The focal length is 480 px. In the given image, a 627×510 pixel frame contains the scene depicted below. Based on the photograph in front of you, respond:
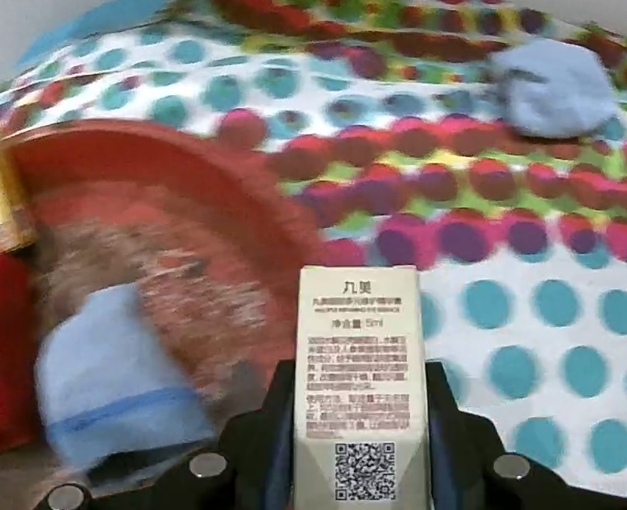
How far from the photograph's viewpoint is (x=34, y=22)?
1.159 feet

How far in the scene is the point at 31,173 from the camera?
0.239 meters

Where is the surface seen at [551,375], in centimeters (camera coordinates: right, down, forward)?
(9.9, 5.2, 17.9)

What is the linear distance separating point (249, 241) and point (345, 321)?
0.120 metres

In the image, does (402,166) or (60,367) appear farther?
(402,166)

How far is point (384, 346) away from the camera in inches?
3.96

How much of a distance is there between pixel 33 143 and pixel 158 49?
0.105 meters

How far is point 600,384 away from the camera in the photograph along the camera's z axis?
0.568ft

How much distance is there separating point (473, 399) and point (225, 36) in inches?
10.63

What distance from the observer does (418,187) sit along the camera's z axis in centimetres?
23.5

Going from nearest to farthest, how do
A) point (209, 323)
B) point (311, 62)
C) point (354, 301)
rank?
point (354, 301), point (209, 323), point (311, 62)

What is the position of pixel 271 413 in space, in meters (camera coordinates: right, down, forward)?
(-0.009, 0.032, 0.092)

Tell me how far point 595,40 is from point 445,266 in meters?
0.228

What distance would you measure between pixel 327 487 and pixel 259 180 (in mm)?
135

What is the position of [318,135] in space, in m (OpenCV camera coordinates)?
(0.002, -0.066, 0.258)

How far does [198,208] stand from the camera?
0.233 m

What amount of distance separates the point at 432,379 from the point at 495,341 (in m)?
0.103

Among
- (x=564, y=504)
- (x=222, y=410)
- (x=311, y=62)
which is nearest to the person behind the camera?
(x=564, y=504)

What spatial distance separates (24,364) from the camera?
0.178 metres

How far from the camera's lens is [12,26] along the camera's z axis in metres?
0.356

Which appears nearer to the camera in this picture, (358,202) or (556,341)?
(556,341)

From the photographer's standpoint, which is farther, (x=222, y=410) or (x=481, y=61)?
(x=481, y=61)

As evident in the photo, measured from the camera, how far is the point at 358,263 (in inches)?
8.45
